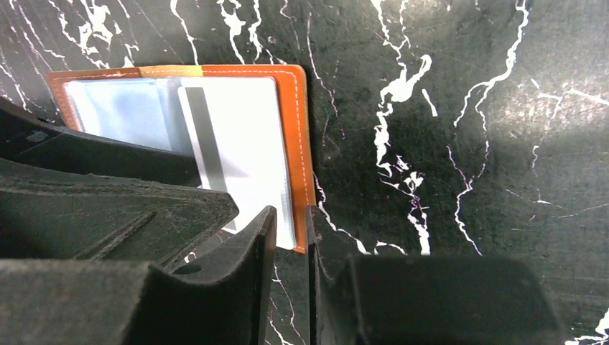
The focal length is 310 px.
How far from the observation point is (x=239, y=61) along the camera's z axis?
0.15 metres

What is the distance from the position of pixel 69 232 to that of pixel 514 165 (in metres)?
0.16

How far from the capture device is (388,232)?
0.15 m

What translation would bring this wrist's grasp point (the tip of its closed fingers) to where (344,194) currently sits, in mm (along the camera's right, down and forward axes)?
(27, -8, 5)

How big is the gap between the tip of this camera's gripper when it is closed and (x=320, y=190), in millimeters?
21

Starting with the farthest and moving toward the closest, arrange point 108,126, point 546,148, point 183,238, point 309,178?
point 108,126 > point 309,178 > point 183,238 > point 546,148

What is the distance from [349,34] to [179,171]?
0.385 ft

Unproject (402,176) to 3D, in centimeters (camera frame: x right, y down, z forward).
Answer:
(4.3, 0.0, 13.7)

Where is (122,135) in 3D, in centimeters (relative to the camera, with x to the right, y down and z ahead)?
(-11.2, -2.5, 19.0)

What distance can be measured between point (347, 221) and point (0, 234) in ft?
0.44

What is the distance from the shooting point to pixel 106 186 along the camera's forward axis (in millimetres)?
108

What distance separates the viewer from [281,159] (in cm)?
15.1

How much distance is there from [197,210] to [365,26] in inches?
3.89

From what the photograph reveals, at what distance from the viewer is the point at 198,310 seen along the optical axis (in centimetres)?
5.0

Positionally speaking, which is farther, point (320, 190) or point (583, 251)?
point (320, 190)

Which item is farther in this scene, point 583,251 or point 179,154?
point 179,154

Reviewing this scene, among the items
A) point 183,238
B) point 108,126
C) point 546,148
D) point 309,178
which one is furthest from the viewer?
point 108,126

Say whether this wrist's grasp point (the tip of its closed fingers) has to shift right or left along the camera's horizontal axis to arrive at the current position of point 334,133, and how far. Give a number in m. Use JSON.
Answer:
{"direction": "right", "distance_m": 0.021}

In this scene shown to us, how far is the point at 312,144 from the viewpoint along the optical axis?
5.92 inches

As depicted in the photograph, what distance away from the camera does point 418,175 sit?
13.3cm

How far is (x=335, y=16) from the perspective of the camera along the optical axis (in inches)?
4.74

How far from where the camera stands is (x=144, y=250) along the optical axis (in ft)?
0.40

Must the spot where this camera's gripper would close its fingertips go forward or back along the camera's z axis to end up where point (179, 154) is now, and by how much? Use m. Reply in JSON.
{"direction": "forward", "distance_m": 0.026}

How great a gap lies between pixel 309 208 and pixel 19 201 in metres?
0.10

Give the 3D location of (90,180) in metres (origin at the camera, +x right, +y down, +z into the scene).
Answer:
(-0.074, 0.001, 0.107)

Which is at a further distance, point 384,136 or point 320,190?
point 320,190

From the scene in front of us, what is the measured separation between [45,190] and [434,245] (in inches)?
5.99
